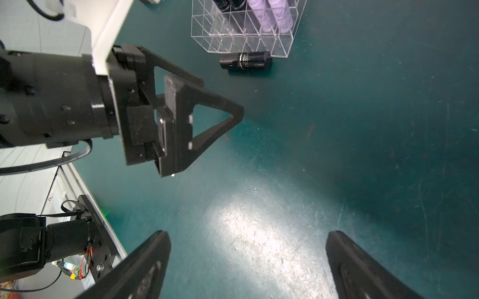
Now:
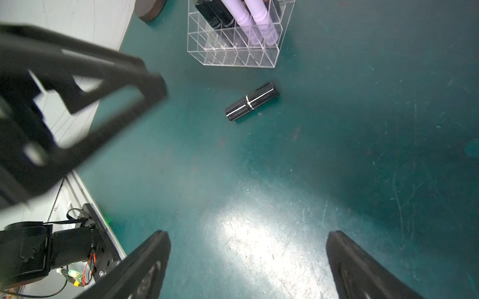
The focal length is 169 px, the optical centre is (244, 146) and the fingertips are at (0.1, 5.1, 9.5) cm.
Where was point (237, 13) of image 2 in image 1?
out of view
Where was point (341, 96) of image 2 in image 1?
[362, 91]
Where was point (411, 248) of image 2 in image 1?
[436, 259]
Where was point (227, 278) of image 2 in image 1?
[232, 280]
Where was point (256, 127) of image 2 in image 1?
[265, 122]
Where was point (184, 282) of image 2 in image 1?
[186, 281]
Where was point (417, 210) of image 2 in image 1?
[445, 220]
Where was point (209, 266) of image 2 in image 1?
[213, 266]
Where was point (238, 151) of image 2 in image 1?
[245, 147]
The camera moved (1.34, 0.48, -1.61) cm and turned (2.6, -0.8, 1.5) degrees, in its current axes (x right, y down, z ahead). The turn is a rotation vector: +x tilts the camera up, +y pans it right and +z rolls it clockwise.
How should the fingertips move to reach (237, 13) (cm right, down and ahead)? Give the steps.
Match in image 1: out of view, so can't triangulate
Depth ≈ 20.0 cm
Right of the camera ≈ -0.8 cm
Down from the camera ≈ -14.7 cm
Offset = (right, down, depth) − fingertips = (-0.8, -14.7, 20.0) − (0.1, 5.1, 9.5) = (-0.9, -19.8, 10.5) cm
Between the fingers? no
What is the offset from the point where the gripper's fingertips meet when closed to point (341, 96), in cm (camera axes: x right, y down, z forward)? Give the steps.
Match in image 1: (362, 91)
Lens distortion: small
Corrected for the turn = (362, 91) rotated by (-2.6, 0.8, -1.5) degrees = (362, 96)
Shift in x = 362 − 341 = 21 px
Pixels from centre = 362 − 244 = 118 px
Depth = (focal length × move right − pixels from centre × move ahead) / shift = (169 × 1.34 − 118 × (-1.61)) / 21 = (226.46 − (-189.98)) / 21 = 416.44 / 21 = 19.8 cm
Right of the camera ≈ 11.4 cm
Down from the camera ≈ -5.5 cm
Offset = (right, down, depth) − fingertips = (11.4, -5.5, 19.8) − (0.1, 5.1, 9.5) = (11.3, -10.6, 10.3) cm
Between the fingers? no
